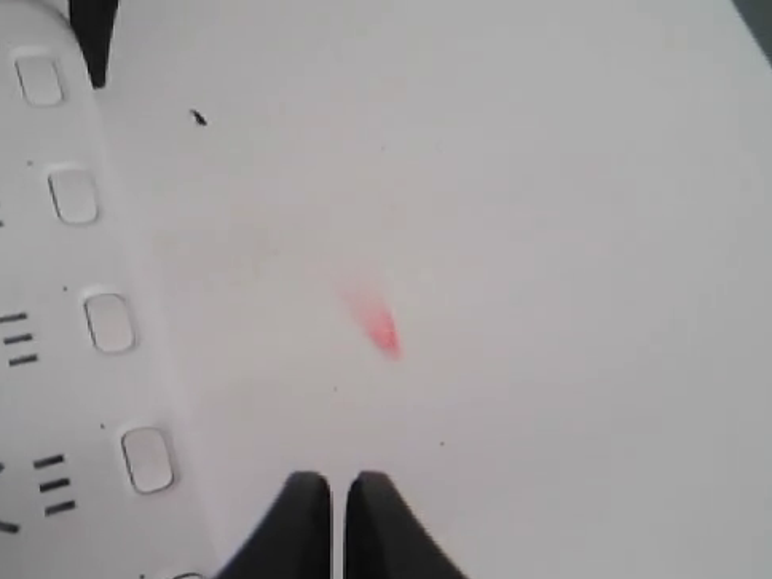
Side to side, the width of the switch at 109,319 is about 1.3cm.
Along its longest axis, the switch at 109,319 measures 1.8cm.
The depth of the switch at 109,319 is 23.0cm.
